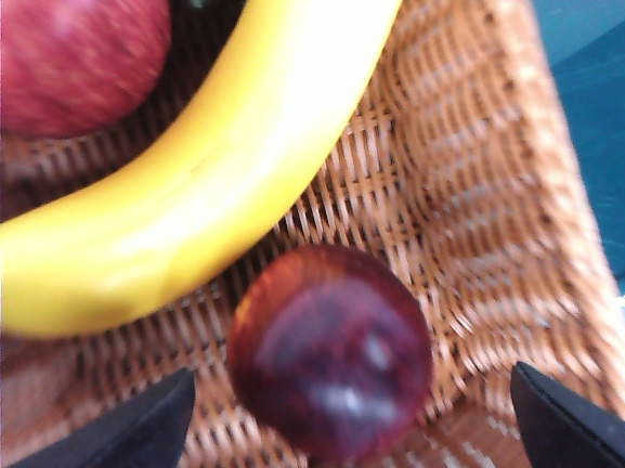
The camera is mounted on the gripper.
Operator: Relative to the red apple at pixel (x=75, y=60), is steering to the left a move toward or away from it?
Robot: toward
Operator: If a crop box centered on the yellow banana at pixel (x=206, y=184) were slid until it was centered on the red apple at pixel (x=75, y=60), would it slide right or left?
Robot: left
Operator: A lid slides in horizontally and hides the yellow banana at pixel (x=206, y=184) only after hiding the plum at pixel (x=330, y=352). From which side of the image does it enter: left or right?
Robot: right
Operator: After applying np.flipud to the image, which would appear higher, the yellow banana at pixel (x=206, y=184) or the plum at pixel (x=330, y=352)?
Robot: the plum
